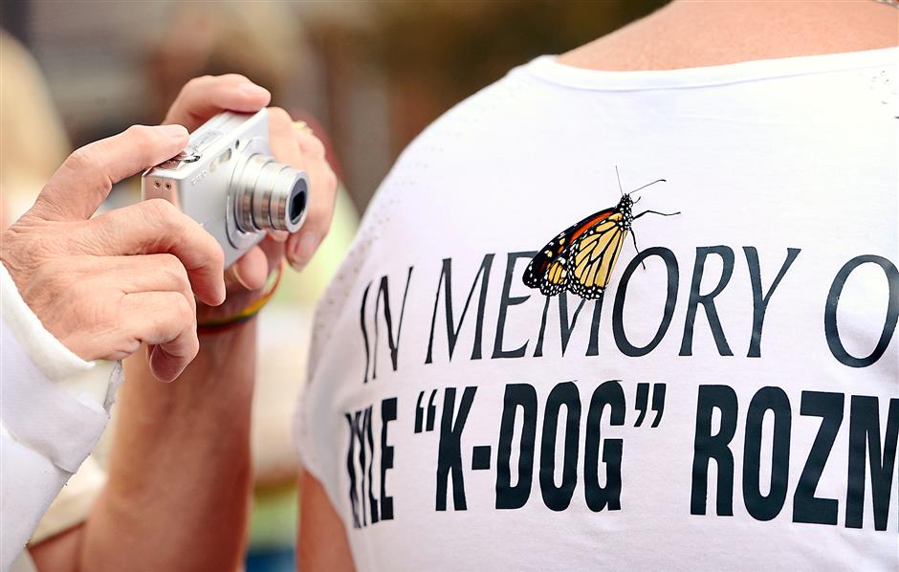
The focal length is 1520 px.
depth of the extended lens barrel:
0.75m
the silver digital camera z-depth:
0.74m
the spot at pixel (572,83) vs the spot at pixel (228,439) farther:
The spot at pixel (228,439)
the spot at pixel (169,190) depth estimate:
0.70m
